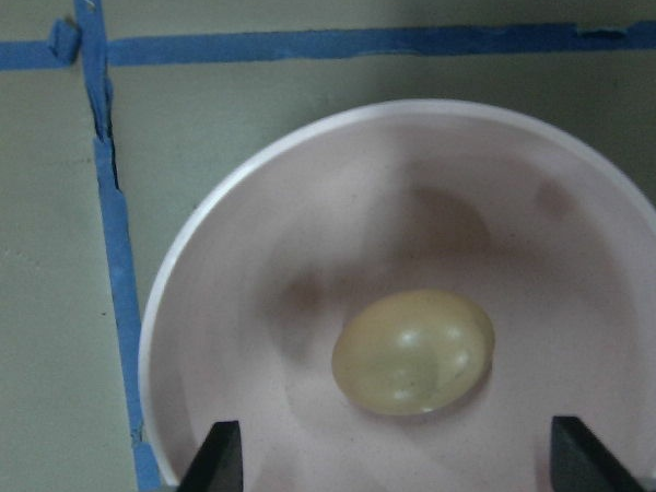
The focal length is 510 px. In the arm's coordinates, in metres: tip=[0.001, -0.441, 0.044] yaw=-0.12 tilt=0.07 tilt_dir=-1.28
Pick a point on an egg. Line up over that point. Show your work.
Egg: pixel (417, 348)
Going straight down, the gripper lands at: (388, 413)
Error right in the image ~ 0.010 m
Error up in the image ~ 0.023 m
Image right, in the arm's axes = (cos(yaw), sin(yaw)) = (cos(-0.12), sin(-0.12)) = (0.993, -0.120)
Image up, in the arm's axes = (-sin(yaw), cos(yaw)) = (0.120, 0.993)
Move = error right * image right + error up * image up = 0.010 * (0.993, -0.120) + 0.023 * (0.120, 0.993) = (0.013, 0.022) m
Target = tip + move = (0.001, -0.441) + (0.013, 0.022) = (0.014, -0.419) m
Length of the move = sqrt(0.013**2 + 0.022**2) = 0.026 m
Lined up to begin with (within 0.02 m)? 0.026 >= 0.02, so no
